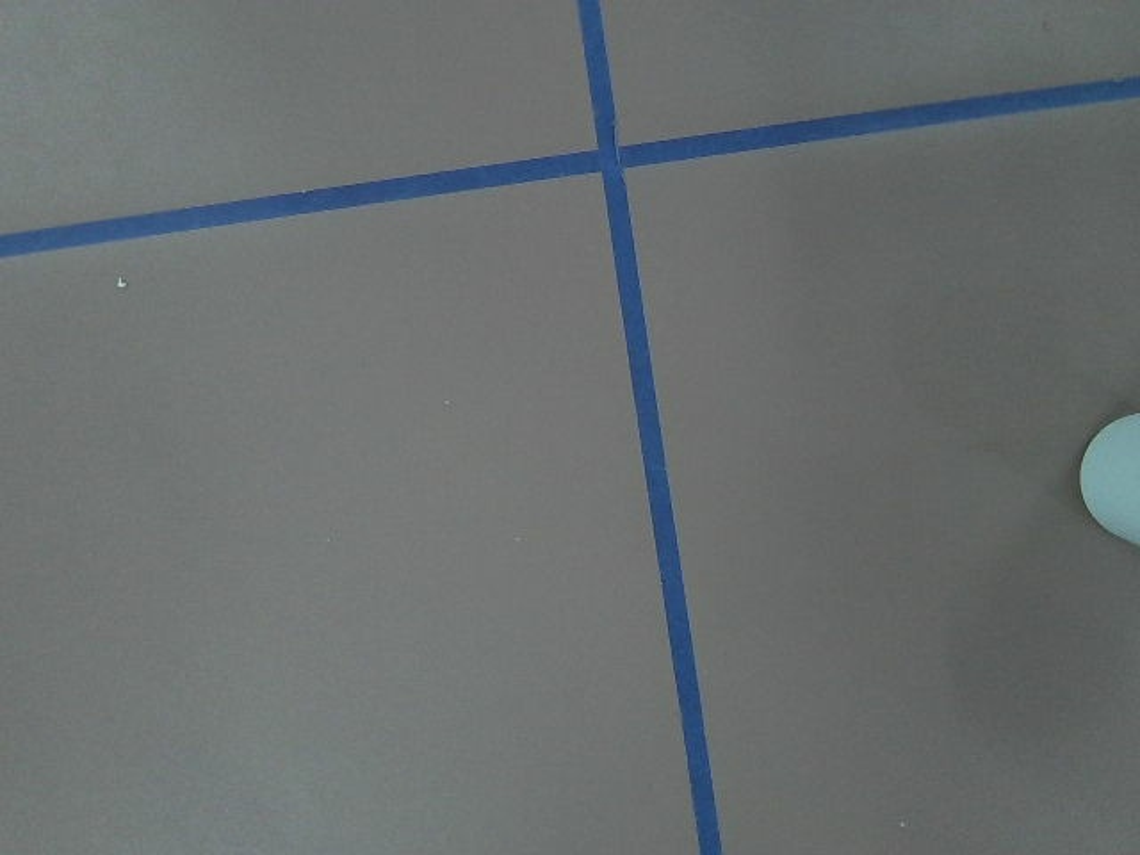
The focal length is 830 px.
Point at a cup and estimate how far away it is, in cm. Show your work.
Position in the image: (1115, 478)
Endpoints: (1108, 424), (1108, 531)
Size in pixels = 531 - 424 = 107 px
Physical size ~ 4.7 cm
Depth = focal length * physical size / size in pixels = 830 * 4.7 / 107 = 36.5 cm
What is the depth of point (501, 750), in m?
0.377
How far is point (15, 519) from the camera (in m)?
0.373
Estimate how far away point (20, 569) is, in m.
0.373
